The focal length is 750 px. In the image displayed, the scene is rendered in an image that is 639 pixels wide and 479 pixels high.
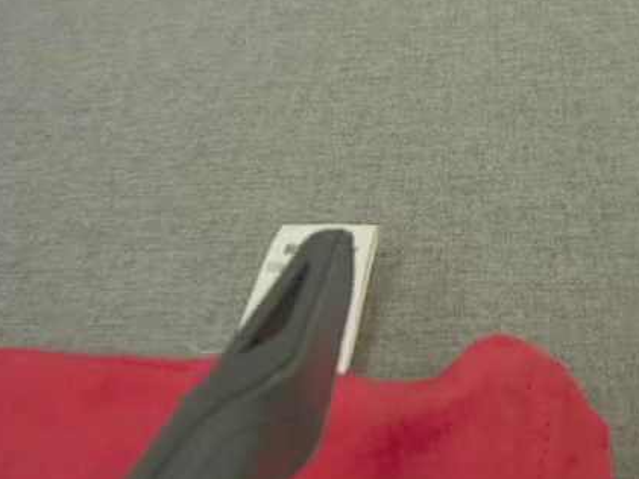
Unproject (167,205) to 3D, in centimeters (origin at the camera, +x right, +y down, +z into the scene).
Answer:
(-3.7, -0.9, 21.1)

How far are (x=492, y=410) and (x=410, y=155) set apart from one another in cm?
8.2

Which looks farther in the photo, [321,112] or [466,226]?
[321,112]

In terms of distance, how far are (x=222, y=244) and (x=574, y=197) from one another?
0.087 metres

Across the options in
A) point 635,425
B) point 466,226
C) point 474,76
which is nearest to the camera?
point 635,425

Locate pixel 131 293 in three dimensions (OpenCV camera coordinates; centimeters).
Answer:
(-4.2, 1.3, 19.6)

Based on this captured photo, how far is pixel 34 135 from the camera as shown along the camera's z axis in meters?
0.247

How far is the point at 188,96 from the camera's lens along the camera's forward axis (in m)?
0.240

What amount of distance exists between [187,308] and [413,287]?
0.173ft

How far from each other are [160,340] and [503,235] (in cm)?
8.1

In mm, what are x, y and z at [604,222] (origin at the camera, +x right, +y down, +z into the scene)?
(66, -4, 167)

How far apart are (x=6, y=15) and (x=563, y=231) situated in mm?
232

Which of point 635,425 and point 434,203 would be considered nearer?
point 635,425

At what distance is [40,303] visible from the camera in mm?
202

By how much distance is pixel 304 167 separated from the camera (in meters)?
0.206

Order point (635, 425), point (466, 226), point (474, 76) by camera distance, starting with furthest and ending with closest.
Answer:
point (474, 76), point (466, 226), point (635, 425)

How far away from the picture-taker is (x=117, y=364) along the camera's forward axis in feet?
0.587

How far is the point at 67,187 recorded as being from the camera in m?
0.226

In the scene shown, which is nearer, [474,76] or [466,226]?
[466,226]

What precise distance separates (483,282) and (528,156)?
0.040 metres

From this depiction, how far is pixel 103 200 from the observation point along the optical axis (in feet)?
0.718

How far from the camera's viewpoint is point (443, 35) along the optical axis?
0.228m

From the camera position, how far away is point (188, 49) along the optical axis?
25.8 cm
